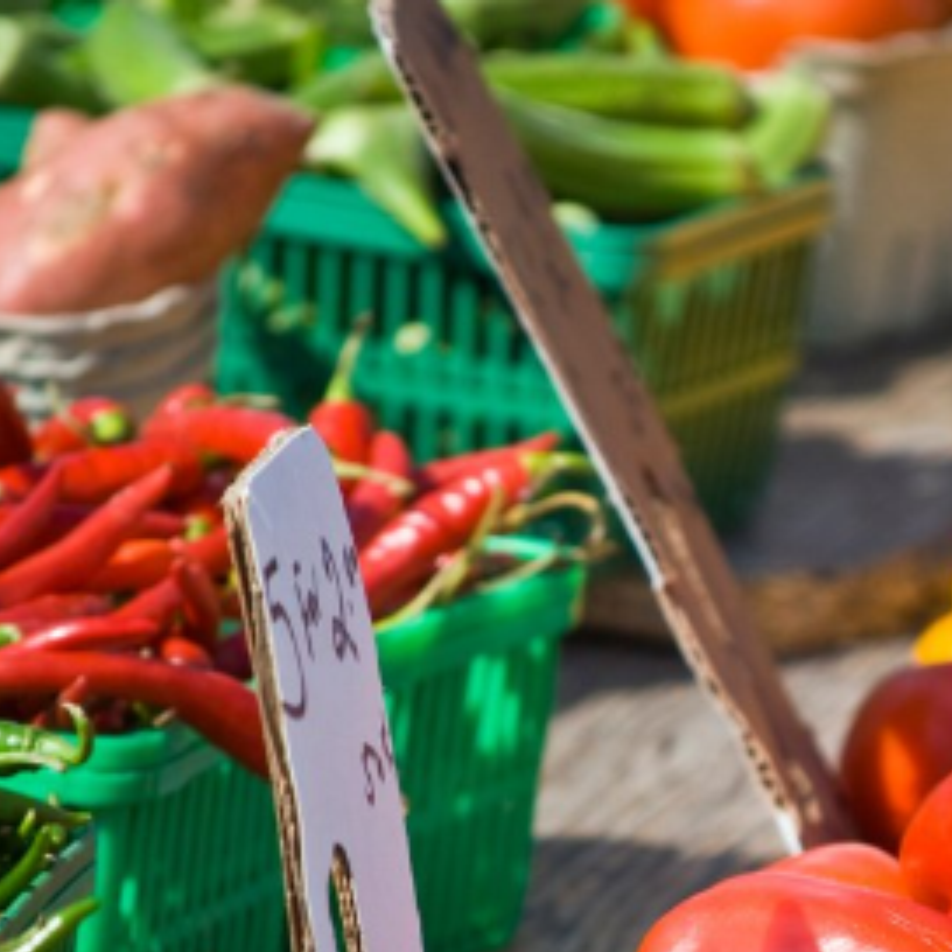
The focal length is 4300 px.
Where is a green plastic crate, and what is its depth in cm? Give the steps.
Location: (477, 344)
Edge pixels: (225, 309), (799, 337)
Size in pixels = √((799 − 225)² + (337 − 309)²) = 575 px
Actual size ≈ 18.3 cm
Depth = focal length × actual size ÷ size in pixels = 4300 × 18.3 ÷ 575 = 136.9 cm
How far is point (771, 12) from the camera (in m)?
1.57
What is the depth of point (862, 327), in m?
1.66
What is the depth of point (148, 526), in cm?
105.1
